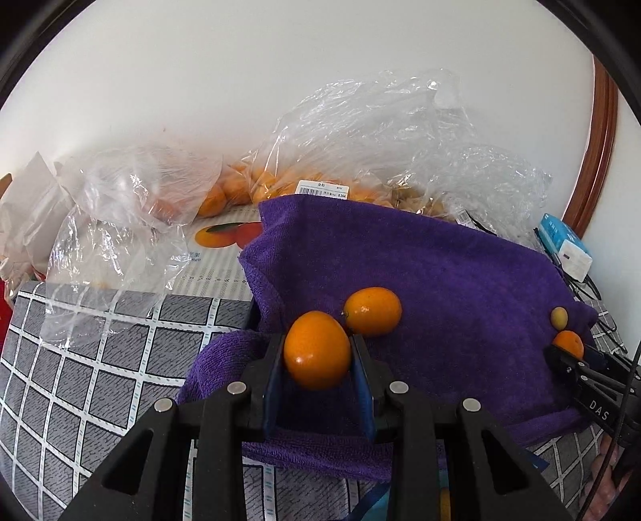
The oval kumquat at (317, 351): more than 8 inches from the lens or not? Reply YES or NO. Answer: NO
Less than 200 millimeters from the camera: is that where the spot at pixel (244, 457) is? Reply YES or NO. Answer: YES
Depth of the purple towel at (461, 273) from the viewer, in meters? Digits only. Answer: 0.216
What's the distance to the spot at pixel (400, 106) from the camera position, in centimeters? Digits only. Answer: 23.0
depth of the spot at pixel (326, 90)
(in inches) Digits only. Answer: 8.7
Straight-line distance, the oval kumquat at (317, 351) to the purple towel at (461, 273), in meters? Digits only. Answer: 0.189
